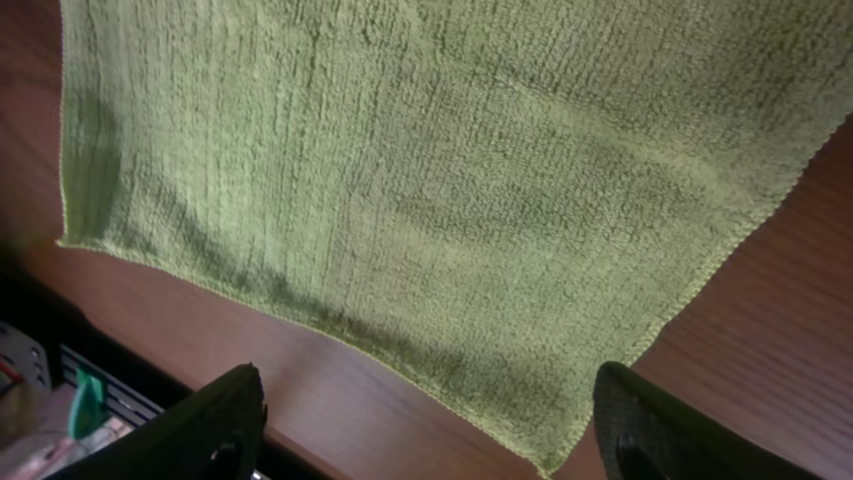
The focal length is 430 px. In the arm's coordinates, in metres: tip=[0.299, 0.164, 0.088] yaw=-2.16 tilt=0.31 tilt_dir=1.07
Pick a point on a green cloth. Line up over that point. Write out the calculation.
Green cloth: pixel (463, 179)
Spot straight below the gripper: (497, 220)
Error right in the image ≈ -0.015 m
Error up in the image ≈ 0.017 m
Image right, in the arm's axes = (cos(yaw), sin(yaw)) = (cos(-2.16), sin(-2.16)) = (-0.556, -0.831)
Image up, in the arm's axes = (-sin(yaw), cos(yaw)) = (0.831, -0.556)
Move = error right × image right + error up × image up = -0.015 × (-0.556, -0.831) + 0.017 × (0.831, -0.556) = (0.022, 0.003) m
Goal = tip + move = (0.299, 0.164) + (0.022, 0.003) = (0.321, 0.167) m
Length of the move = √(0.022² + 0.003²) = 0.022 m
Already lined up (within 0.02 m)? 0.022 ≥ 0.02, so no
